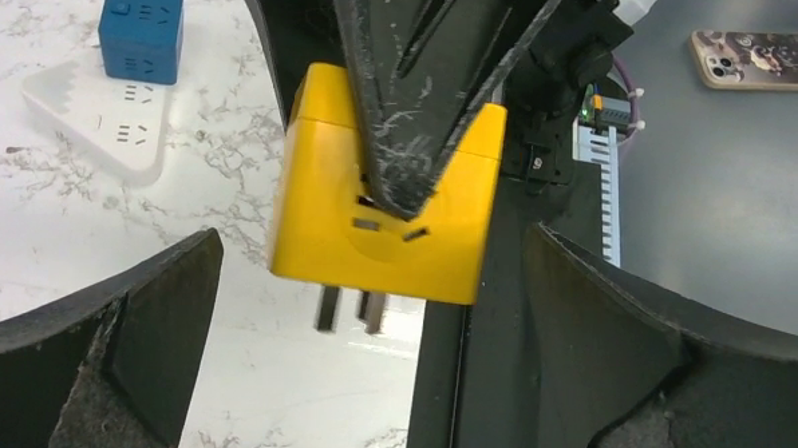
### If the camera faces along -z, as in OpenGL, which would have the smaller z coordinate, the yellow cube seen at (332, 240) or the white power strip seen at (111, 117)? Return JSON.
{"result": "the white power strip"}

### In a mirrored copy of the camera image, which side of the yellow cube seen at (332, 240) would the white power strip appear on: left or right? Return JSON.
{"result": "right"}

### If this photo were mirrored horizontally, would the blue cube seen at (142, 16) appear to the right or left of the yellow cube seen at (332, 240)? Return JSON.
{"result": "right"}

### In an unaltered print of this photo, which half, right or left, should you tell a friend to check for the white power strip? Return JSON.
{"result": "left"}

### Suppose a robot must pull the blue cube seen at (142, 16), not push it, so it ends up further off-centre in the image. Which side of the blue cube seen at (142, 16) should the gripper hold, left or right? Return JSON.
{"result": "left"}

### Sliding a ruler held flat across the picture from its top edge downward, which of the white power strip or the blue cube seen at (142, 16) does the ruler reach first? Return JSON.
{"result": "the blue cube"}

